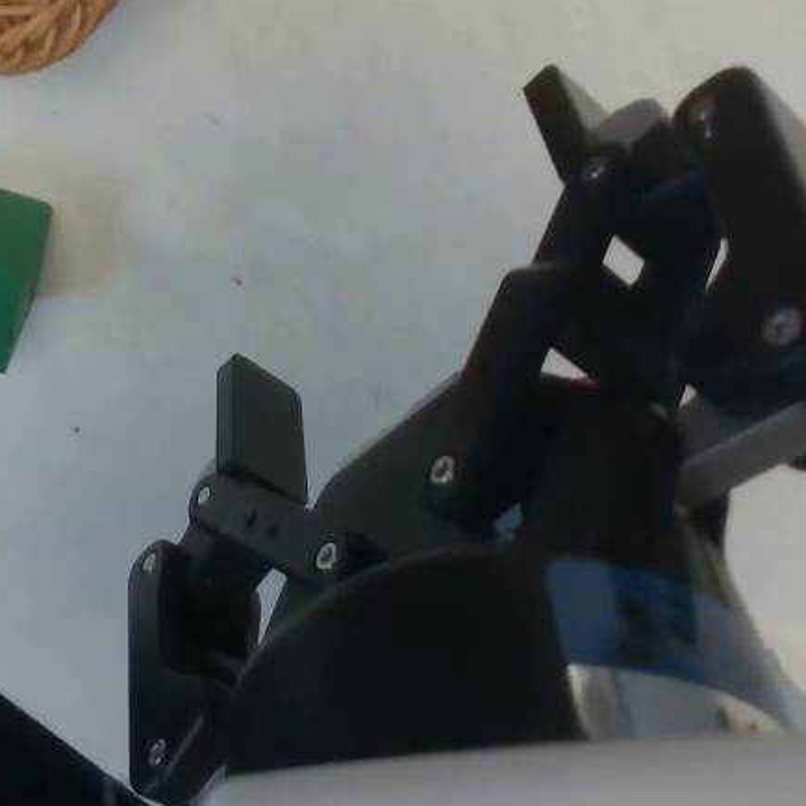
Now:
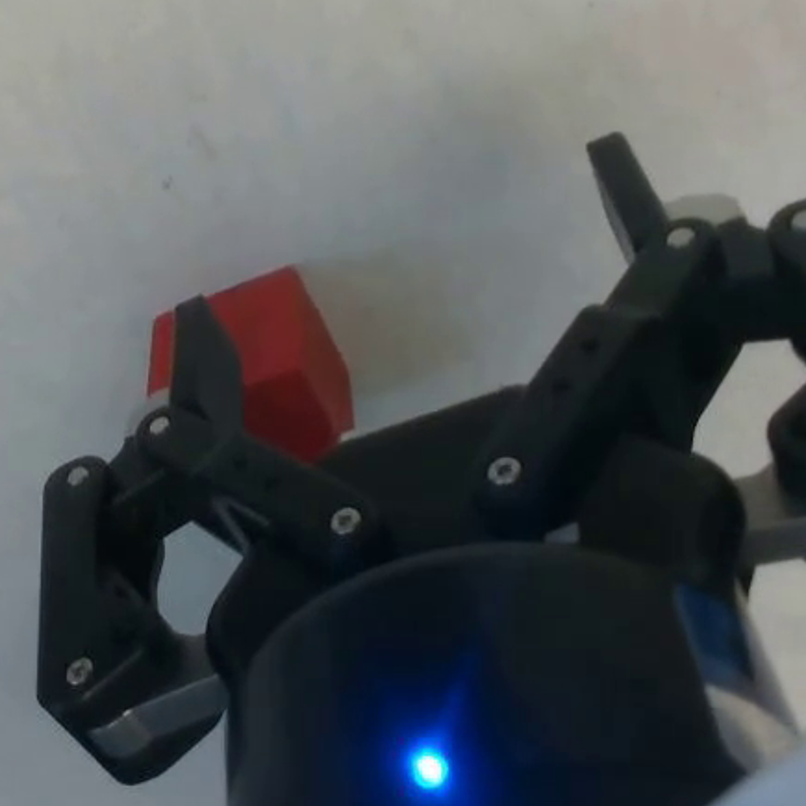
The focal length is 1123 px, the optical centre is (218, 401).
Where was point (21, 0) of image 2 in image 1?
[470, 184]
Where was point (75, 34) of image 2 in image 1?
[503, 205]
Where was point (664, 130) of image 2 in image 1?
out of view
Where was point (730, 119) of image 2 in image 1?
out of view
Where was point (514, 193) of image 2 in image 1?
out of view
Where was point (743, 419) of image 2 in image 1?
out of view
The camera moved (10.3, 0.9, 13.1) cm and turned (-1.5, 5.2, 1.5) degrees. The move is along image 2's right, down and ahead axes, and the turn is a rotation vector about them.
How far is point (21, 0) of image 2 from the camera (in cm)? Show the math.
In image 1: (470, 184)
Lens distortion: small
With the camera's turn undone = (470, 184) rotated by (1.5, -5.2, -1.5) degrees = (360, 152)
Disparity in x = 360 - 21 = 339 px
Pixels from centre = 360 - 218 = 142 px
Depth = (focal length * move right - pixels from centre * move ahead) / disparity = (1123 * 10.3 - 142 * 13.1) / 339 = (11566.9 - 1860.2) / 339 = 9706.7 / 339 = 28.6 cm
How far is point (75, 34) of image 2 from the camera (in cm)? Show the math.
In image 1: (503, 205)
Lens distortion: small
With the camera's turn undone = (503, 205) rotated by (1.5, -5.2, -1.5) degrees = (392, 172)
Disparity in x = 392 - 75 = 317 px
Pixels from centre = 392 - 218 = 174 px
Depth = (focal length * move right - pixels from centre * move ahead) / disparity = (1123 * 10.3 - 174 * 13.1) / 317 = (11566.9 - 2279.4) / 317 = 9287.5 / 317 = 29.3 cm
